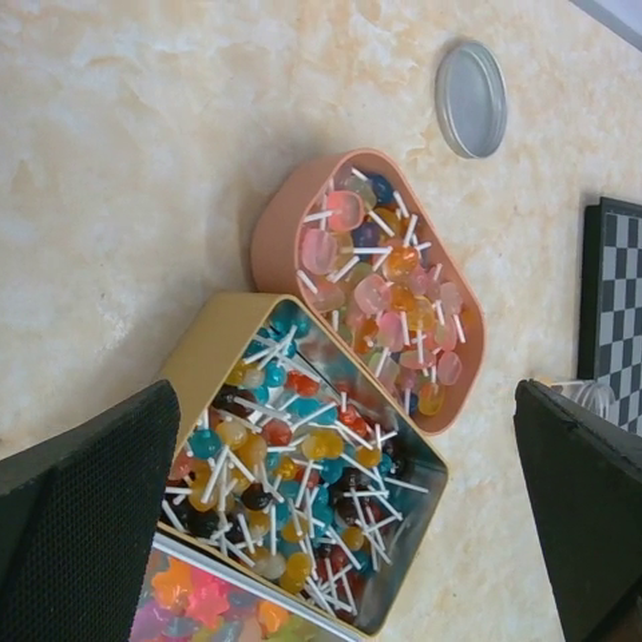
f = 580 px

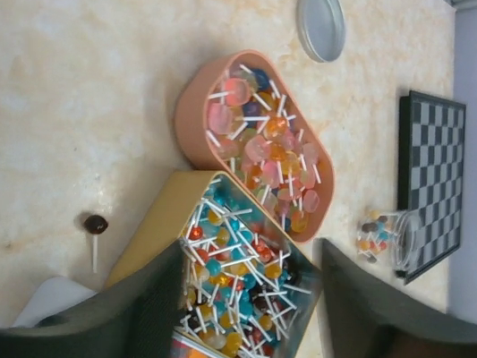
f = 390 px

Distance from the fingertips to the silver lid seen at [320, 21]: 0.379 m.
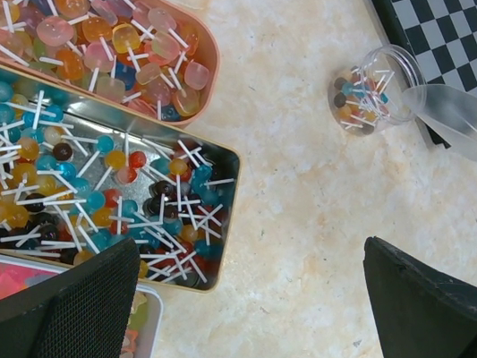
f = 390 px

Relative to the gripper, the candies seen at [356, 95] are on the right.
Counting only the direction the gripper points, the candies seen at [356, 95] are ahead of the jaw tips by 0.272 m.
